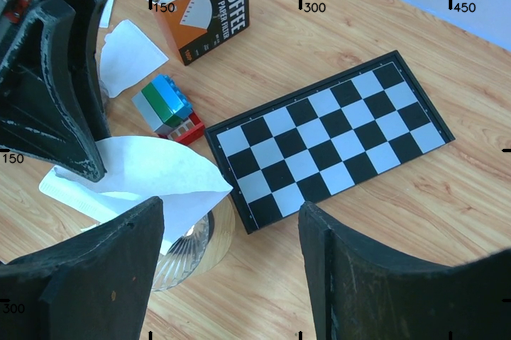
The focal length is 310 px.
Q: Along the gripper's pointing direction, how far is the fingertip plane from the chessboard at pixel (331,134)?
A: 22.8 centimetres
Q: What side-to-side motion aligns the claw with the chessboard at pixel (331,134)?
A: right 13.0 centimetres
